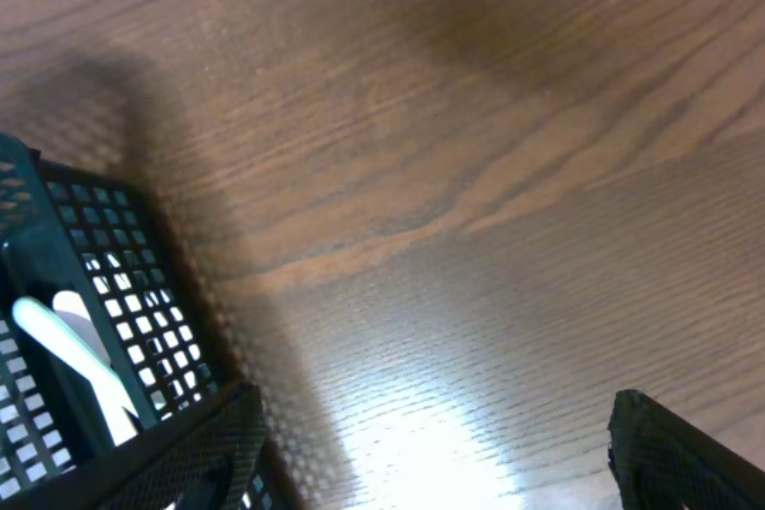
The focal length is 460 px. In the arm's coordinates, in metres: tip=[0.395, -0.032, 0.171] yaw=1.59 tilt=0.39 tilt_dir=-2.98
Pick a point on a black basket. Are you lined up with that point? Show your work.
Black basket: pixel (71, 234)
Where the gripper would land: (452, 299)
Offset right in the image ~ -0.169 m
Offset up in the image ~ 0.038 m
Image right, in the arm's axes = (cos(yaw), sin(yaw)) = (cos(1.59), sin(1.59)) = (-0.019, 1.000)
Image up, in the arm's axes = (-sin(yaw), cos(yaw)) = (-1.000, -0.019)
Move = offset right * image right + offset up * image up = -0.169 * (-0.019, 1.000) + 0.038 * (-1.000, -0.019) = (-0.035, -0.170) m
Target = tip + move = (0.395, -0.032) + (-0.035, -0.170) = (0.360, -0.202) m
Length of the move = sqrt((-0.035)**2 + (-0.170)**2) = 0.174 m
Lined up (within 0.02 m)? 0.174 >= 0.02, so no
